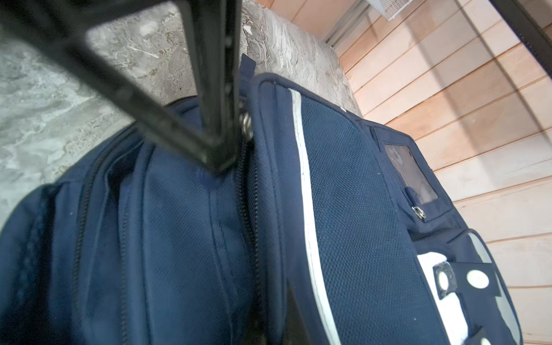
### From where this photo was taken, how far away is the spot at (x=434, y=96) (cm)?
Roughly 45.3 centimetres.

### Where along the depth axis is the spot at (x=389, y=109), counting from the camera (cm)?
Roughly 51.9 centimetres.

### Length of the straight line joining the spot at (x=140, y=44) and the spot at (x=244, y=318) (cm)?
Roughly 28.0 centimetres.

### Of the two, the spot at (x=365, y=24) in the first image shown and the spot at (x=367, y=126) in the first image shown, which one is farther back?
The spot at (x=365, y=24) in the first image shown.

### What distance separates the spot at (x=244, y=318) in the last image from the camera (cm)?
Roughly 8.0 centimetres.

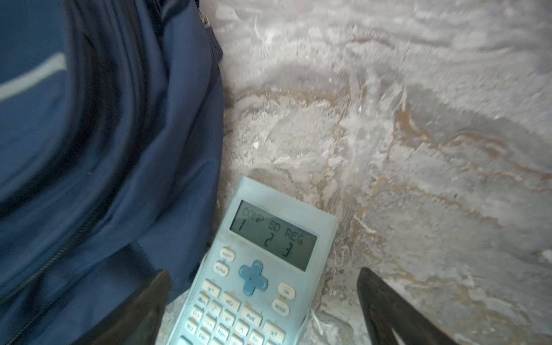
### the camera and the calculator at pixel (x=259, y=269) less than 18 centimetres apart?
Yes.

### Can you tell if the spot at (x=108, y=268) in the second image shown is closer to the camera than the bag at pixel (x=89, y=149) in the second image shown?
No.

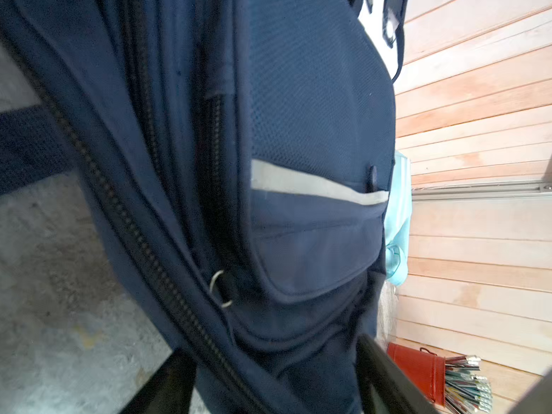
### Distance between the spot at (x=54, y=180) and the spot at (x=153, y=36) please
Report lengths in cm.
Roughly 7.8 centimetres.

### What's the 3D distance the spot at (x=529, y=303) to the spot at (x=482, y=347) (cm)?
Roughly 15.6 centimetres.

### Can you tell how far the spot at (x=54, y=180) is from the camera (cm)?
Roughly 10.2 centimetres.

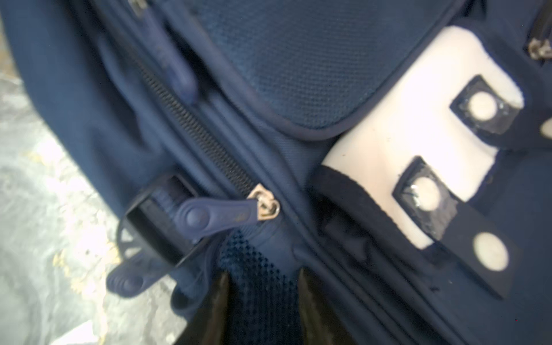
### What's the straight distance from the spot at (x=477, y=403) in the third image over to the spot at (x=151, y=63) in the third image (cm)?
Roughly 71.4 centimetres.

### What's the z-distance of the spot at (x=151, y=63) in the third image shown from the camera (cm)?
Roughly 6.7 centimetres.

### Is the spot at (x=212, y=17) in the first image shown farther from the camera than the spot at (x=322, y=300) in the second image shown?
No.

